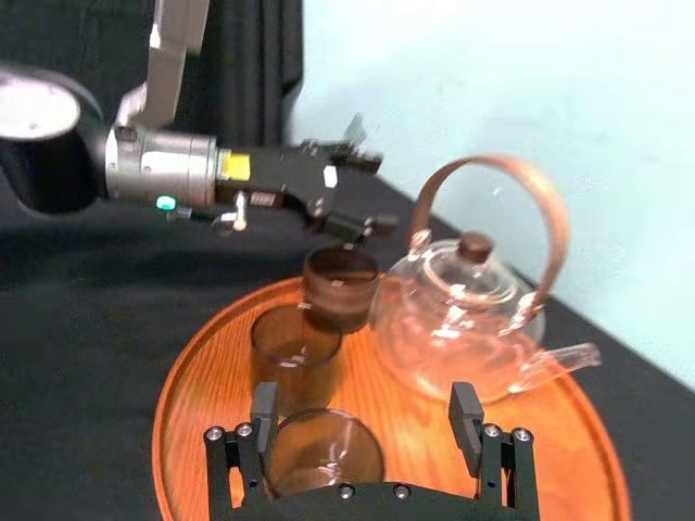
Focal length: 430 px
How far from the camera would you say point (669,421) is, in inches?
14.3
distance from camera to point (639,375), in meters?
0.409
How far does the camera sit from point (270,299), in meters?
0.427
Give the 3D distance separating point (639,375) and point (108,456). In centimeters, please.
45.7
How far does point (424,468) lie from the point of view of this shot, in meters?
0.294
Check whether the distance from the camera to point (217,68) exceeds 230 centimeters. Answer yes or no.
No
